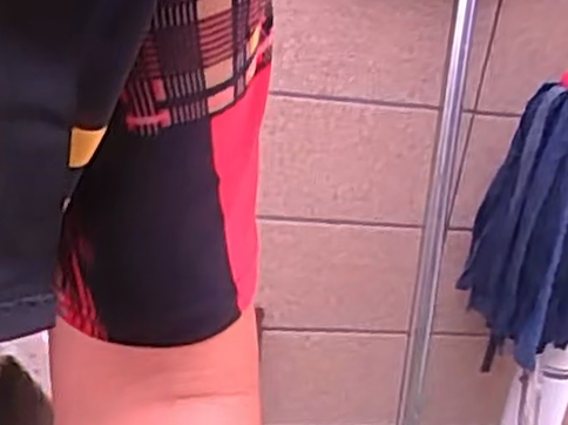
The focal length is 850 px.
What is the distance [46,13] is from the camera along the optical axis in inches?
8.56

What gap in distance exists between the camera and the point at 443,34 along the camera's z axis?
0.960m

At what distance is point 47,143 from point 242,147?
3.36 inches

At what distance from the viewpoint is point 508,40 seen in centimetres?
99.9

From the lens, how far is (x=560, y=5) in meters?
0.953

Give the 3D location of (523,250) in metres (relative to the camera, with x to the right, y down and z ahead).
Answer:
(0.279, 0.044, 0.991)

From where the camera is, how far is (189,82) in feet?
0.888

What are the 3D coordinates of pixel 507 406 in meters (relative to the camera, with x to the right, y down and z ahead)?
(0.306, 0.266, 1.174)

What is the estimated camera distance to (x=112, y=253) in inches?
11.46

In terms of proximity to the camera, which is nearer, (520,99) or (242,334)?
(242,334)

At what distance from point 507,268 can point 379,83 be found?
26.7cm

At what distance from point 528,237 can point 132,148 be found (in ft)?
2.582

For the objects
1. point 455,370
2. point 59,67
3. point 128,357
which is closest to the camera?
point 59,67

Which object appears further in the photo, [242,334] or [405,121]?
[405,121]

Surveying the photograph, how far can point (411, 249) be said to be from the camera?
3.597 feet

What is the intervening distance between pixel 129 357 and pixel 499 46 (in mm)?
797

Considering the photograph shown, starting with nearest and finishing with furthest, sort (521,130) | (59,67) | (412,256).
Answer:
(59,67), (521,130), (412,256)

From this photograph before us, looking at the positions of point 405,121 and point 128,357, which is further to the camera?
point 405,121

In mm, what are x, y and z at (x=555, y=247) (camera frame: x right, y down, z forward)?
(314, 40, 987)

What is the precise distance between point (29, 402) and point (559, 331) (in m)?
0.738

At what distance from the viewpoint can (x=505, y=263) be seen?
3.328 feet

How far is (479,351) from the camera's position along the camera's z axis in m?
1.189

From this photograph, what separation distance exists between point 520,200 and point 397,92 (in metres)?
0.192
